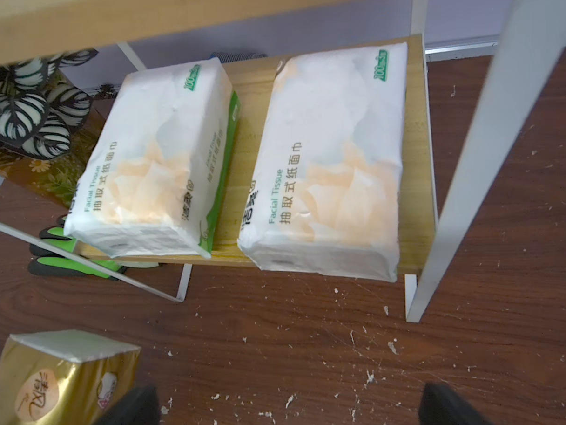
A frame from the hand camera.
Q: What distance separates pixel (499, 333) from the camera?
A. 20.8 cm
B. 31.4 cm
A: B
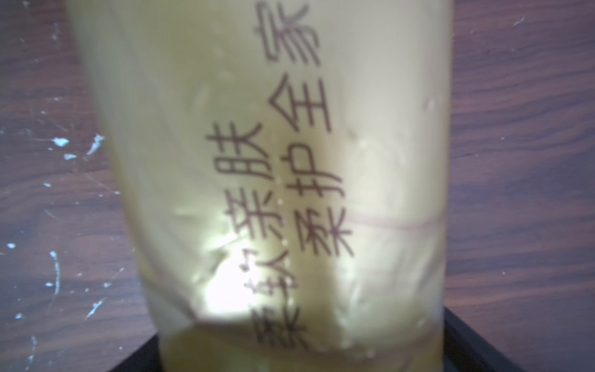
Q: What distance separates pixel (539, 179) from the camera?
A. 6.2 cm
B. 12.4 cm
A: B
